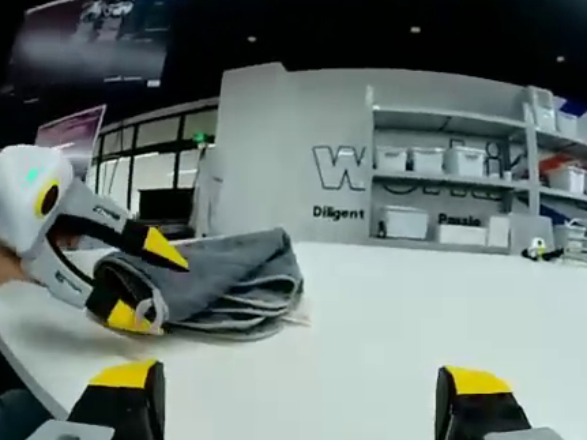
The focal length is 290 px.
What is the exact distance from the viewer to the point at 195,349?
0.211 meters

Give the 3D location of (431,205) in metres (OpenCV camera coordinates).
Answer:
(1.416, -0.169, 2.733)

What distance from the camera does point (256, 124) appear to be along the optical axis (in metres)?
3.112

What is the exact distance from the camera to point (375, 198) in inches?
113.49

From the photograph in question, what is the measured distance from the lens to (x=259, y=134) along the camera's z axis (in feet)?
10.185

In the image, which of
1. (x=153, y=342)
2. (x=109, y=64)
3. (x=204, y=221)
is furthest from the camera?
(x=204, y=221)

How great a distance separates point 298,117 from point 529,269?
281.1cm

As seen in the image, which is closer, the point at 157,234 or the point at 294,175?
the point at 157,234

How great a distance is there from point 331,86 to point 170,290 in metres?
3.252

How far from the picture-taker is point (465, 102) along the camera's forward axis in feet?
8.661

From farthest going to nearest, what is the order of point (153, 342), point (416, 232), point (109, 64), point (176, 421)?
point (416, 232) > point (109, 64) > point (153, 342) > point (176, 421)

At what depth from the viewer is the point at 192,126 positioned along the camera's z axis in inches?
159.80

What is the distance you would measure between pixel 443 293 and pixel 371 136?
2036mm

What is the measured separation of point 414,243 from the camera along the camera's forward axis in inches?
90.40

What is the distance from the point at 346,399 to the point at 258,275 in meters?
0.175

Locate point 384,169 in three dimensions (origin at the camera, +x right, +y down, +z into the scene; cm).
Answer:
(79.6, -44.6, 240.9)

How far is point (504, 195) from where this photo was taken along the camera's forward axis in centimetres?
249.9

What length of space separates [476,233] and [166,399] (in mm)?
2701

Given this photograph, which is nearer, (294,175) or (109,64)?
(109,64)

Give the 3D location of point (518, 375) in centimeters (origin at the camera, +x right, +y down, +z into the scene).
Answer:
(17.9, 11.9, 15.0)

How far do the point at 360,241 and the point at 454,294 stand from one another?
8.350ft

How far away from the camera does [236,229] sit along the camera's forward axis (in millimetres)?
3131

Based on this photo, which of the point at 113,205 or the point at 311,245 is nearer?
the point at 113,205
